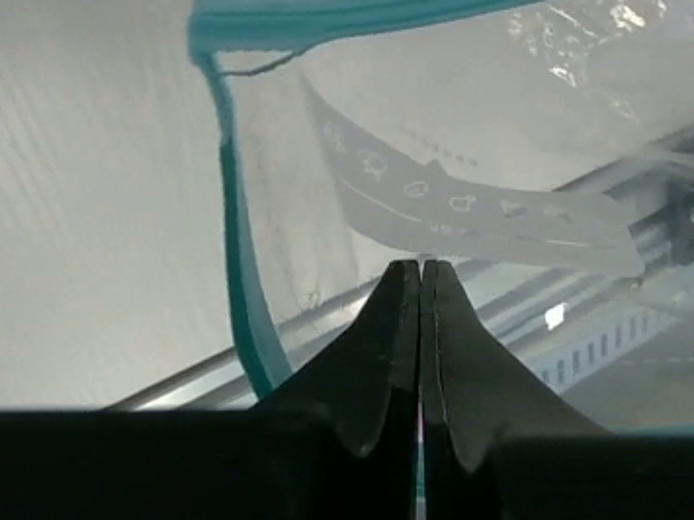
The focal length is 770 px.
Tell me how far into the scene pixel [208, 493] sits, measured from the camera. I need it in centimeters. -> Approximately 3.4 cm.
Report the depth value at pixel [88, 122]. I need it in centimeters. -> Approximately 24.0 cm.
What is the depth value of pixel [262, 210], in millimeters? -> Approximately 280 mm.
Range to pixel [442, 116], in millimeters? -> Approximately 300 mm.
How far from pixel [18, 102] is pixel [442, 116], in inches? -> Approximately 6.0 in.
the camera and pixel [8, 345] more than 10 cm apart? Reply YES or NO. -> YES.
